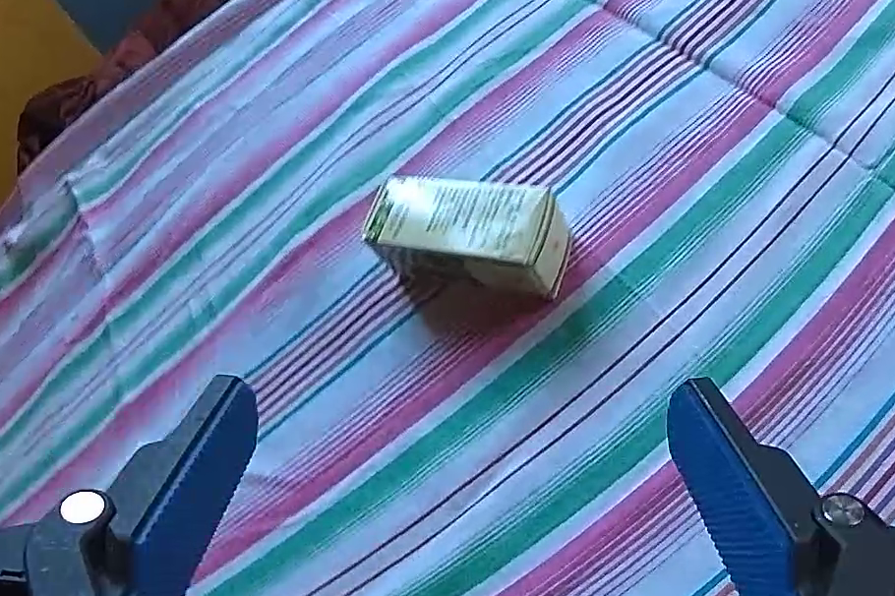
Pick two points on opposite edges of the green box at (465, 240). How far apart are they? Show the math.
Physical size ≈ 3.5 cm
Edge pixels: (461, 278), (472, 181)
Size in pixels = √((472 − 461)² + (278 − 181)²) = 98 px
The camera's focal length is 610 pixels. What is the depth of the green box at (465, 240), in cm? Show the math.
Depth = focal length × physical size ÷ size in pixels = 610 × 3.5 ÷ 98 = 21.8 cm
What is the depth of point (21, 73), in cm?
73.5
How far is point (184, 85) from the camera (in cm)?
42.0
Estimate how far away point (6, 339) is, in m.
0.352
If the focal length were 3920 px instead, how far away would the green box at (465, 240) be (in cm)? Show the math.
Depth = focal length × physical size ÷ size in pixels = 3920 × 3.5 ÷ 98 = 140.0 cm
